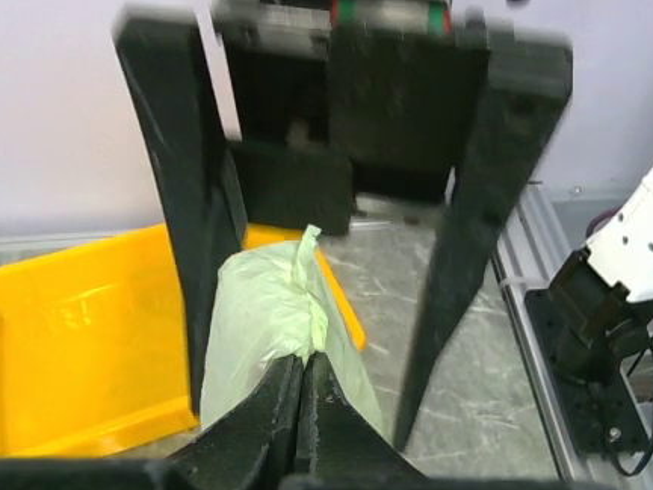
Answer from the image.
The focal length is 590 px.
1. Give the depth of the spot at pixel <32, 233> relative to the camera.
80.6 cm
2. Depth ordering question: the spot at pixel <3, 230> in front of the spot at pixel <124, 5> relative to the camera? Write 1 for yes and 0 for no.
0
3. What is the distance between the spot at pixel <632, 189> and the spot at pixel <369, 21>, measured point to point?
76.3 cm
4. How much further away from here is the spot at pixel <490, 452> than the spot at pixel <369, 21>?
38.6 cm
5. From where this photo was taken, how far away is the spot at pixel <546, 425>?
55.7 cm
6. From where this photo was taken, how far away is the spot at pixel <632, 189>?
79.9 cm
7. how far is it the spot at pixel <490, 452> to the spot at pixel <3, 230>
68.6 cm
